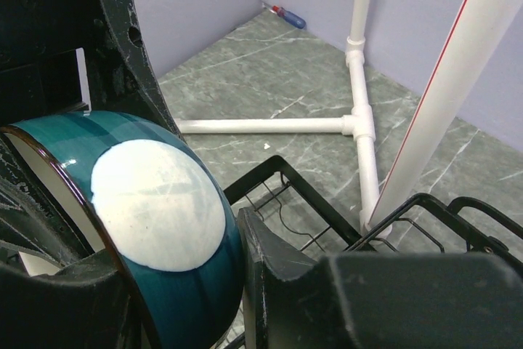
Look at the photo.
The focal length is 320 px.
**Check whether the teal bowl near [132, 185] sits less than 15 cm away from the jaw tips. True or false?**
True

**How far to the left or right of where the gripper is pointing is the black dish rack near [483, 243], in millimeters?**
Right: 178 mm

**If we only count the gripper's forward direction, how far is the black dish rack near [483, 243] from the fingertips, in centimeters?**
1.5 cm

